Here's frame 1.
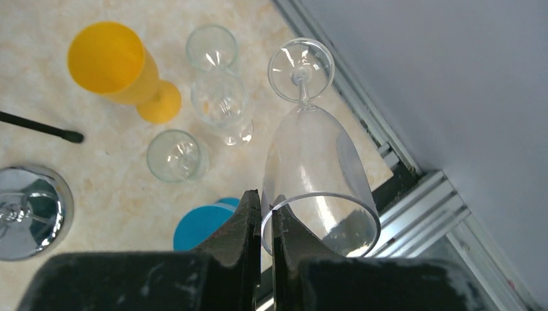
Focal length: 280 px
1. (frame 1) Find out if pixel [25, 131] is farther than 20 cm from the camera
yes
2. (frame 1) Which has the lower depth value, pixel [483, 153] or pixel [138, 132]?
Pixel [483, 153] is closest.
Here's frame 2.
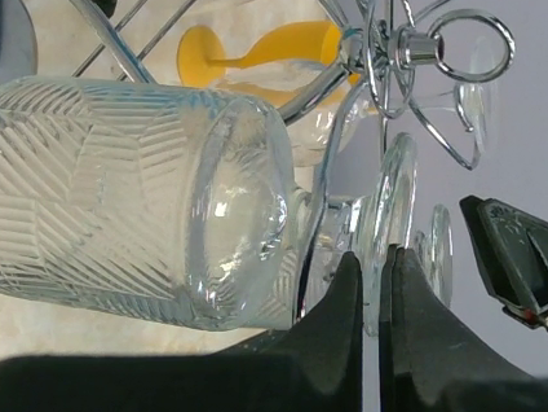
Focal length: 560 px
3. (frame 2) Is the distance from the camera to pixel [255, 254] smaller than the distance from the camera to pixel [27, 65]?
yes
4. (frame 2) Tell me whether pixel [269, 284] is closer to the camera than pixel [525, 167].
yes
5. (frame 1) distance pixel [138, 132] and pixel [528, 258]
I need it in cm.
They're about 64.7 cm apart.
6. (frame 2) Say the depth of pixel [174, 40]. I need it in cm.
The depth is 57.6 cm.
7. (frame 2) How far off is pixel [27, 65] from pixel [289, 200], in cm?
About 35.0 cm apart.
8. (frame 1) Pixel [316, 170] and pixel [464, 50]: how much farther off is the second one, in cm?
17.4 cm behind.
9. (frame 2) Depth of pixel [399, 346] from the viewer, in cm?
Somewhere near 8.2 cm.
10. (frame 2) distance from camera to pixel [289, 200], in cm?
I'd say 15.1 cm.
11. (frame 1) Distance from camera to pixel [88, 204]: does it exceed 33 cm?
yes
